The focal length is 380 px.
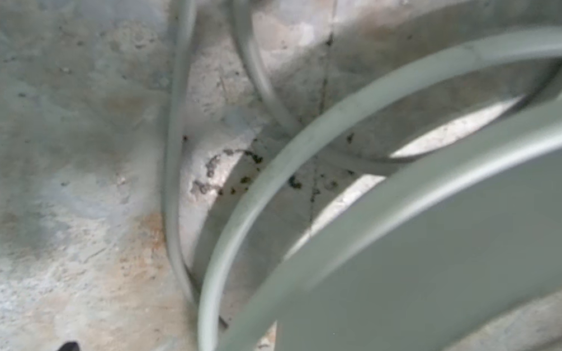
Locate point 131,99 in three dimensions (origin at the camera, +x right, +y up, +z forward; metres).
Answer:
(-0.037, 0.017, 0.086)

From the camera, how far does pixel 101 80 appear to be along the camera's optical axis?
8.1 cm

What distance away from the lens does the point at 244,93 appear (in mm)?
93

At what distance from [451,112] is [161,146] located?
7.8cm

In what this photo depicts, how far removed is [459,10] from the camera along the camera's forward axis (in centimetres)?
9.6

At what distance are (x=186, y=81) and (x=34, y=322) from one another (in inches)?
3.62

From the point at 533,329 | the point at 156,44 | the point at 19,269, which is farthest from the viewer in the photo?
the point at 533,329

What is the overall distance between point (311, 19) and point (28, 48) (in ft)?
0.212

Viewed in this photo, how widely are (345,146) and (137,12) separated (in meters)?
0.064

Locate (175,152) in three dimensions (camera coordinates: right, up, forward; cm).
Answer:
(-2.8, 0.6, 9.6)

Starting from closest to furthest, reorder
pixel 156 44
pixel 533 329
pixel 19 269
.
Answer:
pixel 156 44 → pixel 19 269 → pixel 533 329

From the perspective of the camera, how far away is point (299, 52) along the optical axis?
0.298 feet

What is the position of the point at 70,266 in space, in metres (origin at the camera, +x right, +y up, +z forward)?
(-0.064, -0.026, 0.107)

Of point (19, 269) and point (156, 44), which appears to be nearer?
point (156, 44)

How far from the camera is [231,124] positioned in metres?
0.096

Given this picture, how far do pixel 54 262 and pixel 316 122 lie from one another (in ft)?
0.278

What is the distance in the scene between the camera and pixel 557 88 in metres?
0.113

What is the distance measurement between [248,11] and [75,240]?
7.7 cm

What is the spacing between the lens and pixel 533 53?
0.097 m

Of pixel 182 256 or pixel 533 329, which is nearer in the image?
pixel 182 256

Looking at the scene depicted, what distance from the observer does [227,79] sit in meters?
0.090

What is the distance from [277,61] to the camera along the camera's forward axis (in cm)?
9.1

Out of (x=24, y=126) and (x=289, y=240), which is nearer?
(x=24, y=126)
